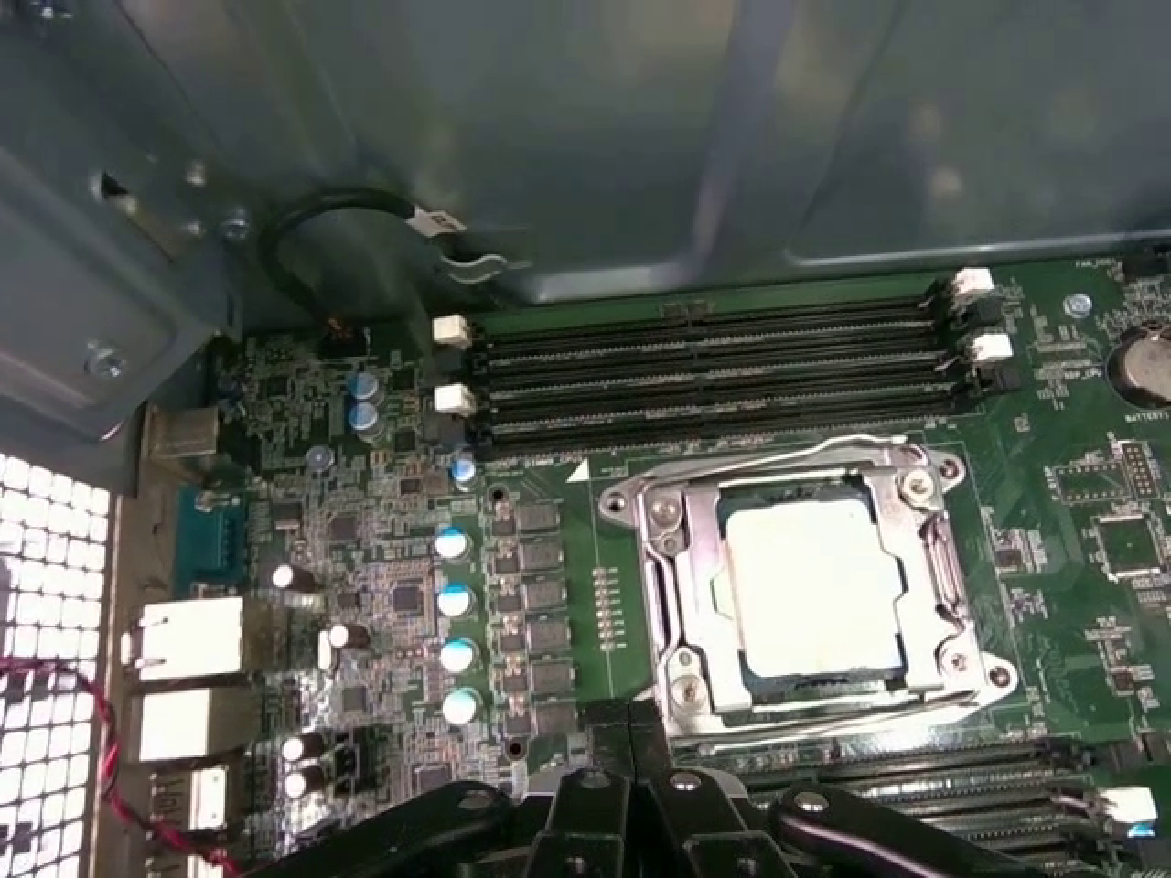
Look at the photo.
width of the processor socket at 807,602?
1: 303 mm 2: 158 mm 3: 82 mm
3
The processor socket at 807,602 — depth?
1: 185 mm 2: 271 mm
1
